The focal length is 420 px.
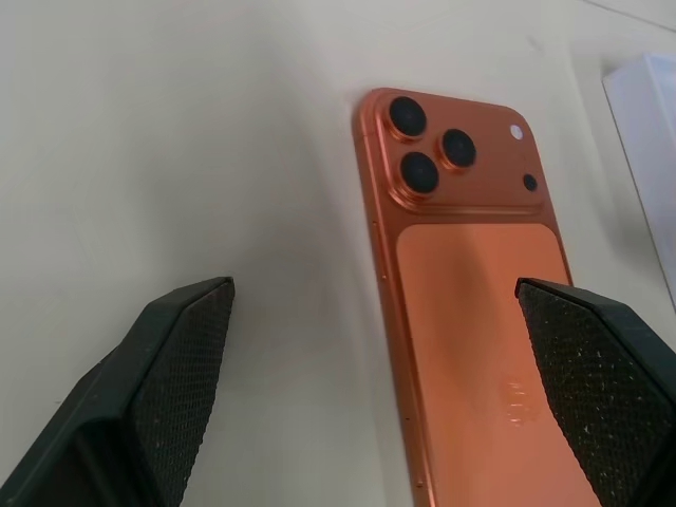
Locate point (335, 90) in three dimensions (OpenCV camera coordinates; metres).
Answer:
(-0.001, -0.053, 0.134)

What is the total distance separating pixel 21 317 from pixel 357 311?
0.078 m

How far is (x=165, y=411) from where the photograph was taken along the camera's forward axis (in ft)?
0.207

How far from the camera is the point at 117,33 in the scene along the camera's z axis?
0.105 m

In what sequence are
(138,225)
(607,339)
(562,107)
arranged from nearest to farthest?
(607,339)
(138,225)
(562,107)

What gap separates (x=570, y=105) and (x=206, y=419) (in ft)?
0.705

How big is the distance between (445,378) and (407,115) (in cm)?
7.9

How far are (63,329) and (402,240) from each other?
0.085m

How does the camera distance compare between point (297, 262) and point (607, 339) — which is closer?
point (607, 339)

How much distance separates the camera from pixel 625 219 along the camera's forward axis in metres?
0.201

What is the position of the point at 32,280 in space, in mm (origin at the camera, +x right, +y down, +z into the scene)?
(-64, 5, 86)

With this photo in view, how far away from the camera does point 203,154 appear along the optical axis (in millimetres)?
107

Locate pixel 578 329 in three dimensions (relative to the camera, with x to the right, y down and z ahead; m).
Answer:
(0.044, 0.014, 0.076)

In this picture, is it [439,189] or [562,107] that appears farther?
[562,107]

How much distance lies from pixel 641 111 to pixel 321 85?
173mm

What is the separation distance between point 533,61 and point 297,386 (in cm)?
18.6

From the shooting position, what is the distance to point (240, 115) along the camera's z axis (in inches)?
4.55

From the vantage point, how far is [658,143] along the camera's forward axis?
0.199 metres

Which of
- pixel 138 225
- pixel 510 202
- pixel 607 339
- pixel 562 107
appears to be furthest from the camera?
pixel 562 107

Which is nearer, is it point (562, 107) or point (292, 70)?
point (292, 70)

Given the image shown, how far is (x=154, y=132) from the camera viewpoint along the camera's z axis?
103 mm

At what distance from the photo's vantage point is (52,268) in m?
0.088

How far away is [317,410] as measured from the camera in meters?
0.105
